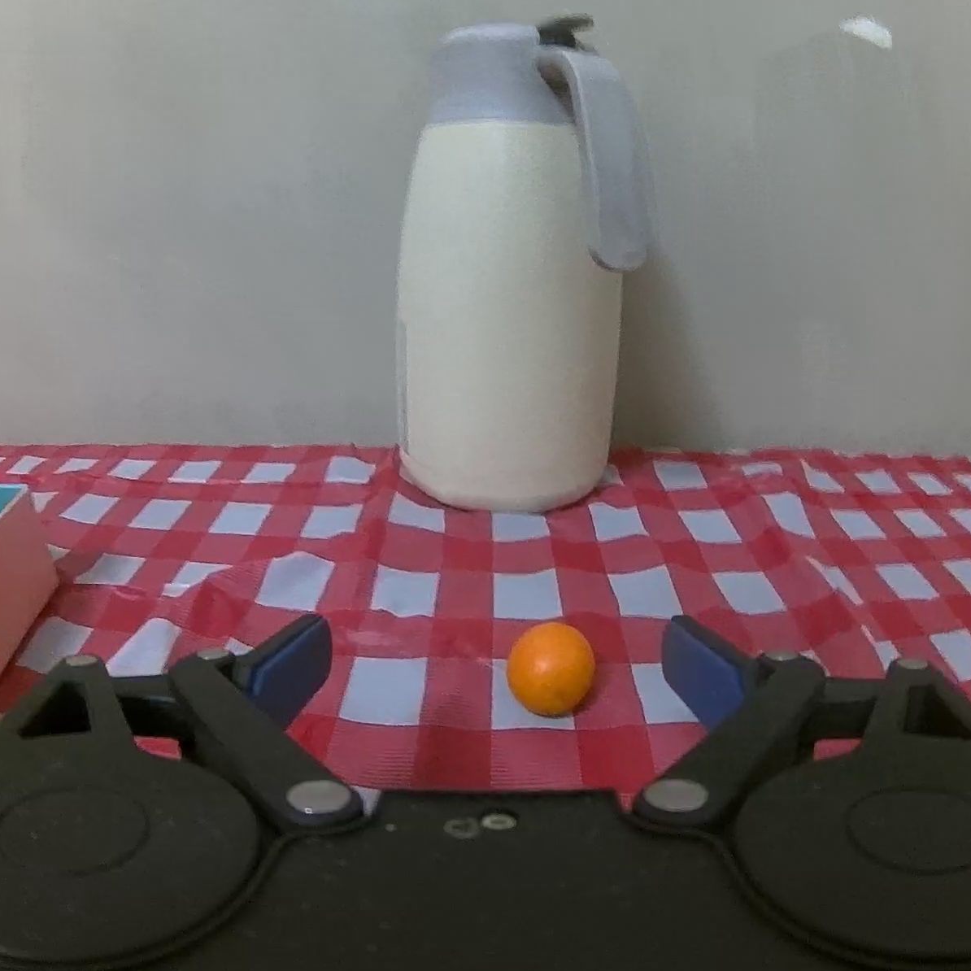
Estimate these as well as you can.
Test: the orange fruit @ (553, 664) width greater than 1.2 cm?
yes
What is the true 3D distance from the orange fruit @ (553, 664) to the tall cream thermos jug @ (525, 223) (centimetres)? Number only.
19.6
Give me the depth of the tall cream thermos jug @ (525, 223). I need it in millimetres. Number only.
268
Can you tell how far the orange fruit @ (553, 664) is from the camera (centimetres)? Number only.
19.7
